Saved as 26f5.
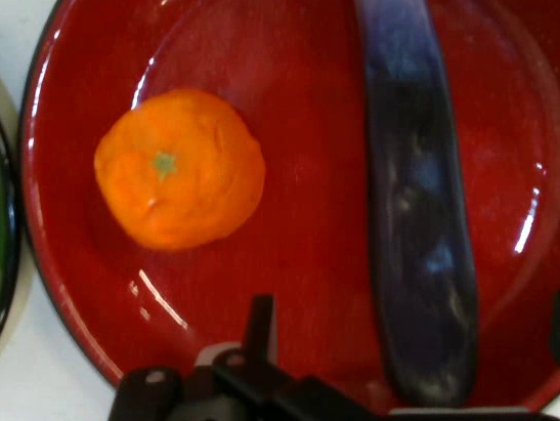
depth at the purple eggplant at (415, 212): 23.2 centimeters
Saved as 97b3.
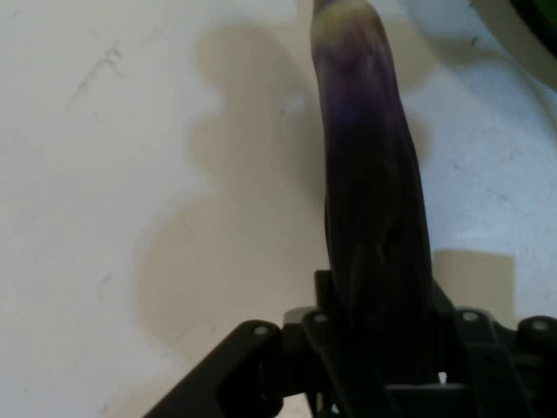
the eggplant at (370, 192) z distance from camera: 15.1 centimeters
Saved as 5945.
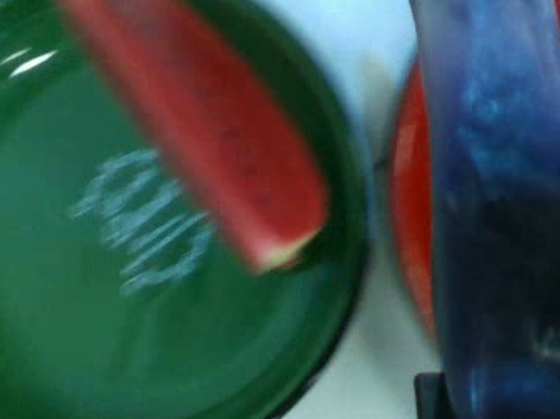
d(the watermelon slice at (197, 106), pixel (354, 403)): 14.6 centimeters
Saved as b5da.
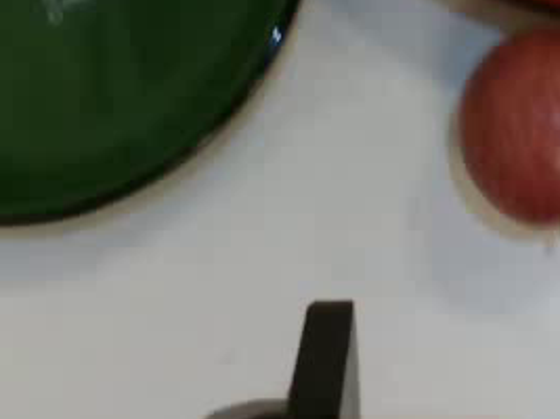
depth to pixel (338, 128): 46.7 centimeters
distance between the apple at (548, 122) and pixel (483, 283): 7.4 centimeters
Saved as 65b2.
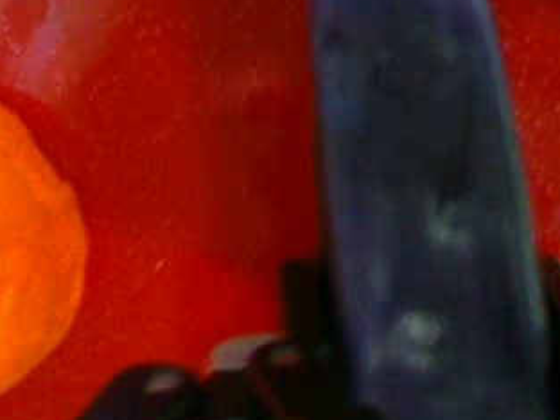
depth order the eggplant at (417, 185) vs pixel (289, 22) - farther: Pixel (289, 22)
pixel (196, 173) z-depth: 21.3 centimeters
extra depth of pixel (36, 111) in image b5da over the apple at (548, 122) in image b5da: 8.4 centimeters
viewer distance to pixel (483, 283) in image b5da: 44.8 centimeters
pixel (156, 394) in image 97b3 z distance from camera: 25.4 centimeters
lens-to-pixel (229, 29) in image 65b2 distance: 21.0 centimeters
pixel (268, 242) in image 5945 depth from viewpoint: 32.4 centimeters
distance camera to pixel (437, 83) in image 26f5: 23.2 centimeters
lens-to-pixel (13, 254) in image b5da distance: 48.9 centimeters
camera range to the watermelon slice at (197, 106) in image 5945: 35.3 centimeters
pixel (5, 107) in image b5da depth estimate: 48.7 centimeters
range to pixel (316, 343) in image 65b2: 14.4 centimeters
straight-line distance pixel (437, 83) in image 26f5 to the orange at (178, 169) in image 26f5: 10.2 centimeters
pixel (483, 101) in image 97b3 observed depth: 21.2 centimeters
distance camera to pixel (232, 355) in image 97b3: 12.1 centimeters
